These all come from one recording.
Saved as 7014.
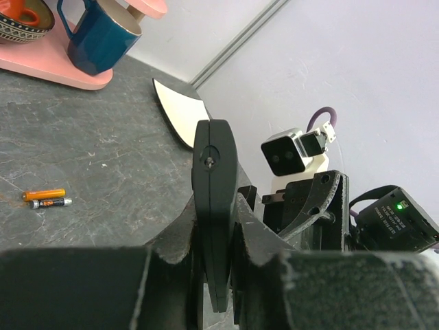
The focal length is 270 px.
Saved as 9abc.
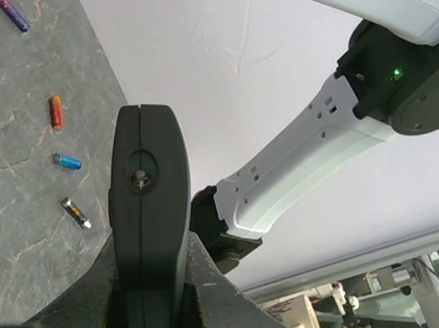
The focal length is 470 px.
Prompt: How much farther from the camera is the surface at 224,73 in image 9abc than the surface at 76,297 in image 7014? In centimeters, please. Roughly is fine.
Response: 78

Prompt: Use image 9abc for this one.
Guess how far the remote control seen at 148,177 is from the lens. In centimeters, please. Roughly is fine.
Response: 8

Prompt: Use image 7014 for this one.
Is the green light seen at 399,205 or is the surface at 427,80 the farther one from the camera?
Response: surface at 427,80

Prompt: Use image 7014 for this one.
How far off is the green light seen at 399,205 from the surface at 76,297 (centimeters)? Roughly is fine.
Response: 28

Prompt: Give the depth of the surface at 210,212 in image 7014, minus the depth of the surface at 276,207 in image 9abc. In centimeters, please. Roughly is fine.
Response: -41

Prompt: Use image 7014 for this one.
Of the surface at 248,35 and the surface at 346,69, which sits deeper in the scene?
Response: surface at 248,35

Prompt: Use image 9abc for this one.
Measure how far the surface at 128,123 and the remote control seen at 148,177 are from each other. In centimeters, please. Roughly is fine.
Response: 1

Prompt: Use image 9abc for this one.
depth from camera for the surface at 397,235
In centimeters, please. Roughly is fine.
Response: 87

